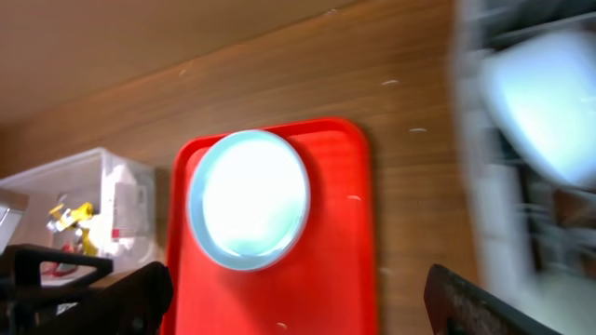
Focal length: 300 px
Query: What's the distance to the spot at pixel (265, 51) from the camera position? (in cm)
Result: 45.9
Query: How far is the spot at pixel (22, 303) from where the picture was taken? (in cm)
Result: 20.5
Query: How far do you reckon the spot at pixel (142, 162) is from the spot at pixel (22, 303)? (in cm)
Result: 34.4
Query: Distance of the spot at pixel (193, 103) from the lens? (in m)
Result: 0.502
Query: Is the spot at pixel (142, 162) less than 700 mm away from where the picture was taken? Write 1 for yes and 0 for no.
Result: 1
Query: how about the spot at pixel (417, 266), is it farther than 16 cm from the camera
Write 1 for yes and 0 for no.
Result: 1
